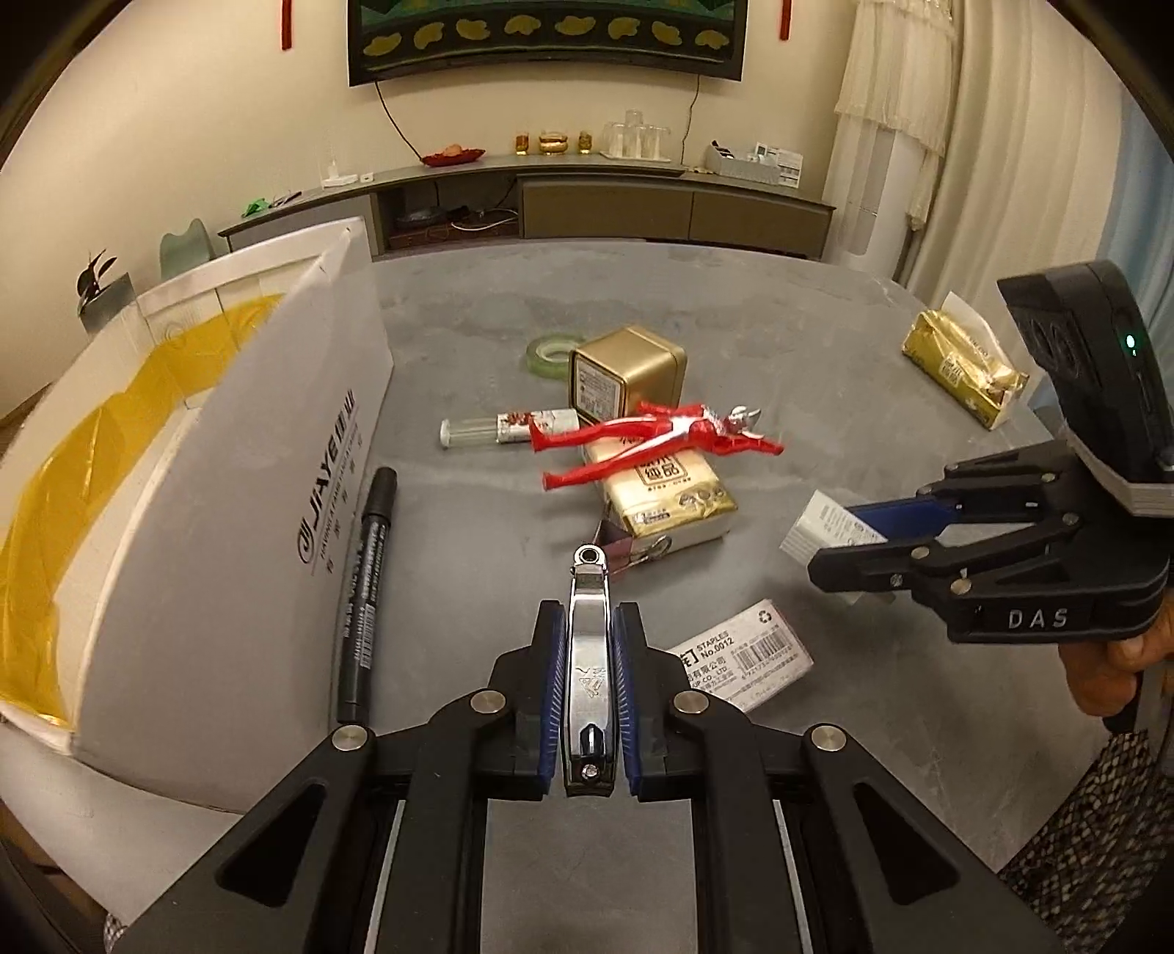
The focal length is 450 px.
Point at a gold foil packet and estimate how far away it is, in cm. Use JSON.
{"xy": [952, 343], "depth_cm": 31.5}
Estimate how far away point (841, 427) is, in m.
0.270
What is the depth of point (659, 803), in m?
0.132
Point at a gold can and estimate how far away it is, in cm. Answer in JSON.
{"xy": [629, 365], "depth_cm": 23.0}
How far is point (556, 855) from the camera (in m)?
0.119
